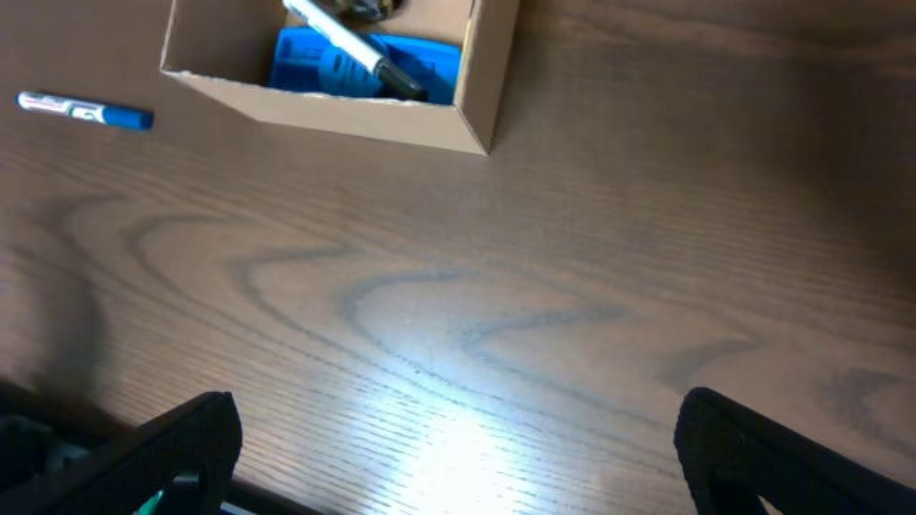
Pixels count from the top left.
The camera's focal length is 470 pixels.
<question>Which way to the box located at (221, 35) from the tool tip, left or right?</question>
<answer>Left!</answer>
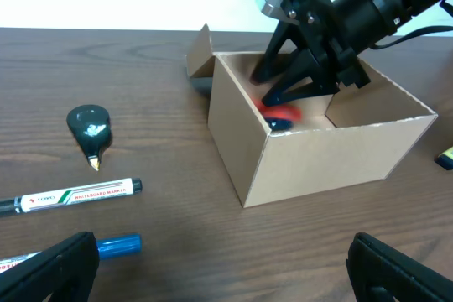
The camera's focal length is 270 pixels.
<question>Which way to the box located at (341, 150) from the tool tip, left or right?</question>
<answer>Right!</answer>
